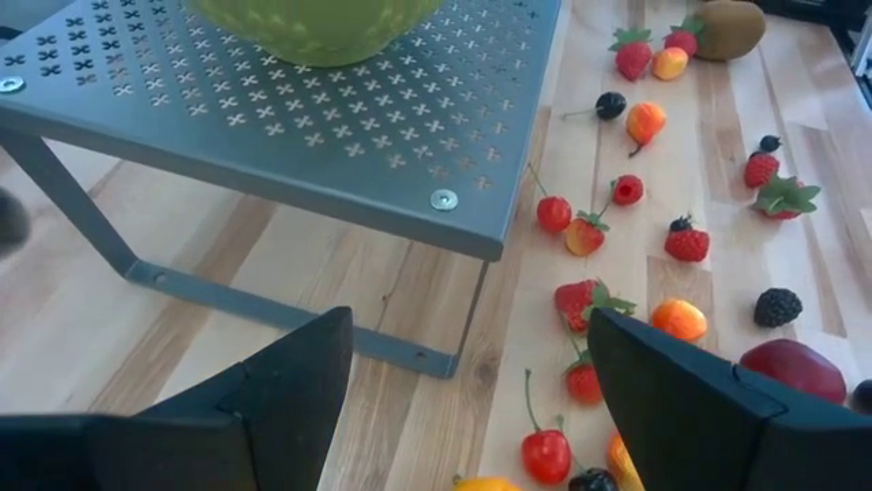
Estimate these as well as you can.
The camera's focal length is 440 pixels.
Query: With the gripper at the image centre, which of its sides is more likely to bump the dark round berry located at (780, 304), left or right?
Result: right
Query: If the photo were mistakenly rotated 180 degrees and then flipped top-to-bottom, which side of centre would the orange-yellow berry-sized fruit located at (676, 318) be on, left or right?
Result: left
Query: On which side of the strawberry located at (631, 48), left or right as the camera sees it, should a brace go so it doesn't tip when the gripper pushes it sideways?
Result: right
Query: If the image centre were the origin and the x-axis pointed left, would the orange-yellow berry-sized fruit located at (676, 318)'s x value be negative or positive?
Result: negative
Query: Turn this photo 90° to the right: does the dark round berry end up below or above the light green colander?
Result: below
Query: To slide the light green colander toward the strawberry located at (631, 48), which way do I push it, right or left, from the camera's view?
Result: right
